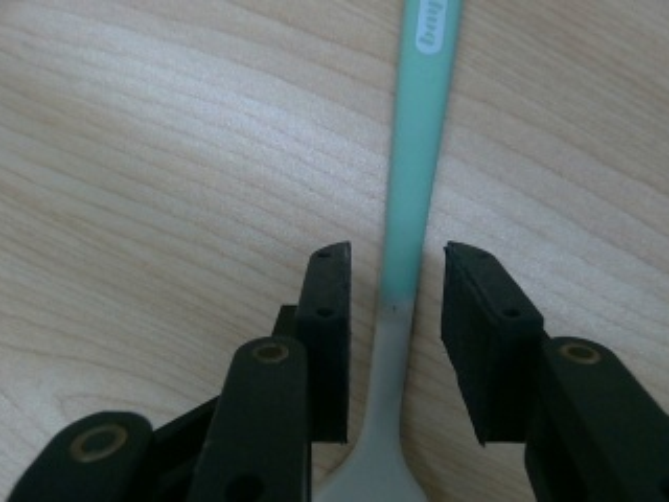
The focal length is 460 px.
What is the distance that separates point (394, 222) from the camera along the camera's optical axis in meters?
0.119

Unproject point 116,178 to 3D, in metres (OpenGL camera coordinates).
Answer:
(-0.060, 0.020, -0.127)

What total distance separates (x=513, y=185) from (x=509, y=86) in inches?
1.05

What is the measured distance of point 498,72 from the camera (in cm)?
12.0

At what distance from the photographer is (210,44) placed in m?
0.126

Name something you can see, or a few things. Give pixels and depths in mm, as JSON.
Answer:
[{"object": "teal handle", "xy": [419, 157], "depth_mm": 118}]

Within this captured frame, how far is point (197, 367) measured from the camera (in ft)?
0.408

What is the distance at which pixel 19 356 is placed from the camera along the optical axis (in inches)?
5.05

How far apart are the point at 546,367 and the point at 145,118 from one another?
0.383ft

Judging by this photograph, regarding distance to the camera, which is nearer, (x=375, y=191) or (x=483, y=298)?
(x=483, y=298)

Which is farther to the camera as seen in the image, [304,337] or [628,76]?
[628,76]

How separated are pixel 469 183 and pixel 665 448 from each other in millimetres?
81

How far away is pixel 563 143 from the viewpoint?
4.66 inches

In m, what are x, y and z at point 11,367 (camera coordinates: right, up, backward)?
(-0.088, -0.032, -0.128)

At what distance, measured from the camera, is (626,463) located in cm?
4.8

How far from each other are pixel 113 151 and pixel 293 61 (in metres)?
0.055

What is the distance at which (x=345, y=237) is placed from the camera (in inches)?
4.82
